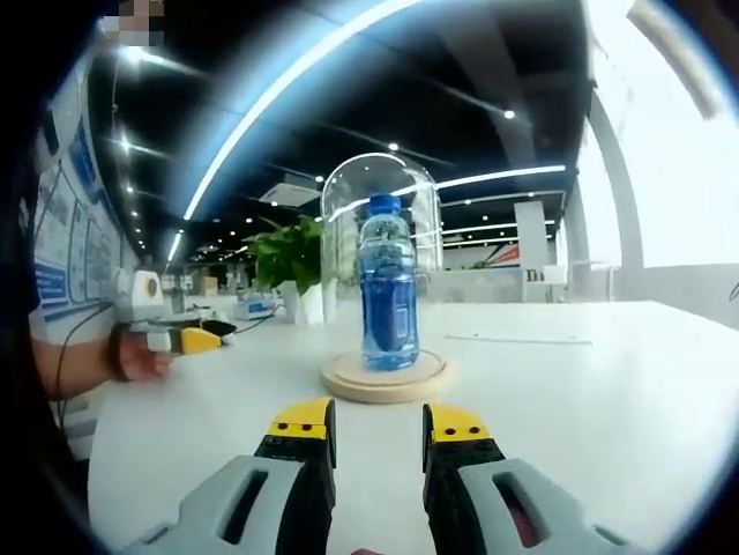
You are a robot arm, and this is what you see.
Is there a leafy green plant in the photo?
Yes, there is
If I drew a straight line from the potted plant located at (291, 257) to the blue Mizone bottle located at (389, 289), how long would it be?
Roughly 0.42 m in a straight line.
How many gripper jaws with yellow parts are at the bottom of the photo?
Two
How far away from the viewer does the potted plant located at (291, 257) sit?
It's 0.61 m away.
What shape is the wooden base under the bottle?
Round, like a disc
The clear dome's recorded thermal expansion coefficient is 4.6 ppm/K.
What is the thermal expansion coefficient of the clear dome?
4.6 ppm/K
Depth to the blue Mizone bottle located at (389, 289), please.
0.27 m or so.
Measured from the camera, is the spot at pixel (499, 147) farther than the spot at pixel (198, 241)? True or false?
false
